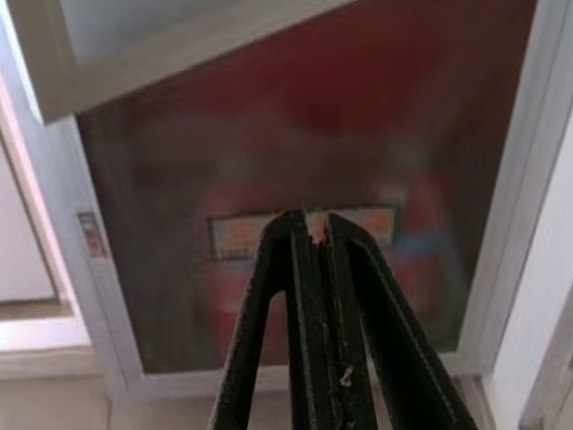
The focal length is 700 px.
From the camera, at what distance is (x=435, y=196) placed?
102.8 cm

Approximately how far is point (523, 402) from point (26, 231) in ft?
3.06

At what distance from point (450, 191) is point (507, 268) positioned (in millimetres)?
203

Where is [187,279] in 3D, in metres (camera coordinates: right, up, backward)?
(-0.155, -0.102, -1.102)

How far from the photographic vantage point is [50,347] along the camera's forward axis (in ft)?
4.83

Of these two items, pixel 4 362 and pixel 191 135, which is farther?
pixel 4 362

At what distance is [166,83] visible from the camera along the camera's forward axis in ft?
2.87

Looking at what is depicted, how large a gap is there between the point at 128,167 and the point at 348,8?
1.167 ft

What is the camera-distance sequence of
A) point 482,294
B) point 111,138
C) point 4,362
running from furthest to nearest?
point 4,362
point 482,294
point 111,138

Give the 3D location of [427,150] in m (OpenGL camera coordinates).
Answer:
(0.191, 0.088, -0.972)

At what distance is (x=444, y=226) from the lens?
3.507ft

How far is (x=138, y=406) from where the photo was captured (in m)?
1.45

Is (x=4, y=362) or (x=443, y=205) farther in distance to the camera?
(x=4, y=362)

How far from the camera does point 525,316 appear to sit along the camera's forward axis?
3.754 feet

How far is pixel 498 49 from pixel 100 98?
0.55 metres

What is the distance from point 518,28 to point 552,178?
25.2 cm

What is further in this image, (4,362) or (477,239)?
(4,362)

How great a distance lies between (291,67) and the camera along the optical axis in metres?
0.87

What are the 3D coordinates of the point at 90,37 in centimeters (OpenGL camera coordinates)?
(-13.4, 12.1, -48.3)

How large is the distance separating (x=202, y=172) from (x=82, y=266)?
0.26m

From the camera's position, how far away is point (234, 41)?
568 mm

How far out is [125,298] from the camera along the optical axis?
3.664 ft

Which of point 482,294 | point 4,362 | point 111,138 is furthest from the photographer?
point 4,362
